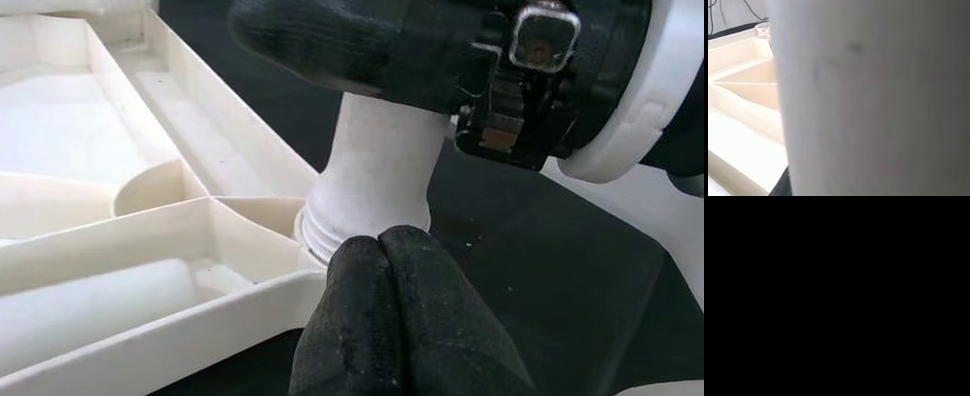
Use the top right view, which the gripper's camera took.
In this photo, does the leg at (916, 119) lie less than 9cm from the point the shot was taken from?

yes

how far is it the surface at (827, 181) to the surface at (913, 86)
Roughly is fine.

~3cm

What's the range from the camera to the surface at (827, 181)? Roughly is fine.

~6cm

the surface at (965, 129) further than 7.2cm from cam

no

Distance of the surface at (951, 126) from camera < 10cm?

yes

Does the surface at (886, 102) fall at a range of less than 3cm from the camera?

no

